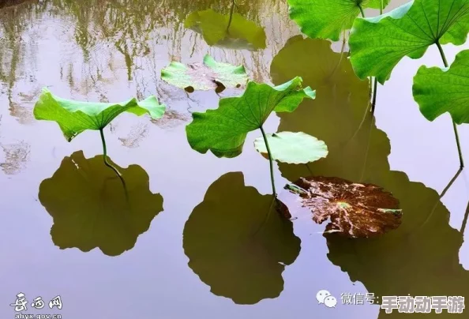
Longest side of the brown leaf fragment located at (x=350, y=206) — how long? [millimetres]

Approx. 339 millimetres

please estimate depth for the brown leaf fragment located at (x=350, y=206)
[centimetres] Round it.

Approx. 233 centimetres

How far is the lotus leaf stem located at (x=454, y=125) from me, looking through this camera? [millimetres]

Approx. 2566 millimetres

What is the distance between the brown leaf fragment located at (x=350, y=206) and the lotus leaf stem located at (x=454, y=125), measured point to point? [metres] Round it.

Approx. 0.51 metres

